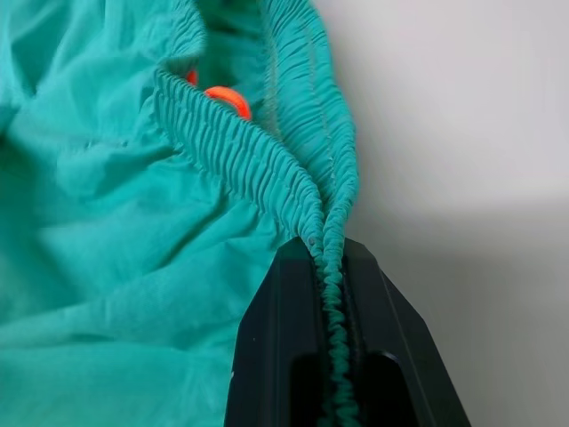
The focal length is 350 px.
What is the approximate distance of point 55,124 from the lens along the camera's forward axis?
5.80 inches

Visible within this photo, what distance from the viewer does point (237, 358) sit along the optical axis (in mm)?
59

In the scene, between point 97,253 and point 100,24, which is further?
point 100,24

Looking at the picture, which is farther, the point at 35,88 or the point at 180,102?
the point at 35,88

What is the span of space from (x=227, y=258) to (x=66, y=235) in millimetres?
63

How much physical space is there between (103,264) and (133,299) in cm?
2.0

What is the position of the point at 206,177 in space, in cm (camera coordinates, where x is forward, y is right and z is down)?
(11.3, -2.4, -1.2)

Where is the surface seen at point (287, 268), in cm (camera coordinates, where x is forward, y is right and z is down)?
(7.0, 0.1, 1.1)

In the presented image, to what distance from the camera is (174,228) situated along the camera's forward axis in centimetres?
10.9

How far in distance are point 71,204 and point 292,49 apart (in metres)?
0.097

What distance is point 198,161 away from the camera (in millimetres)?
114

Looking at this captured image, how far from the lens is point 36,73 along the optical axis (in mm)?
169

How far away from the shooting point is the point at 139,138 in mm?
122

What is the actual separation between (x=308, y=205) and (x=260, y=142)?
27mm

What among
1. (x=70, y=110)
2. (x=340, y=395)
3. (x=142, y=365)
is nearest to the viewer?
(x=340, y=395)

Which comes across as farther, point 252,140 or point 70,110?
point 70,110

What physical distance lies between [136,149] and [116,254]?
0.036m

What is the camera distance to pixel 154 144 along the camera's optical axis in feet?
0.392

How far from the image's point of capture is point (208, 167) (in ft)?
0.368

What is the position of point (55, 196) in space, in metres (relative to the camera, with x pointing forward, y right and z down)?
(0.132, -0.085, -0.007)

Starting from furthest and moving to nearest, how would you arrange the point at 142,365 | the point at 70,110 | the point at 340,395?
the point at 70,110
the point at 142,365
the point at 340,395

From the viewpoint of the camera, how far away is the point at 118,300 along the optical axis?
0.103 meters
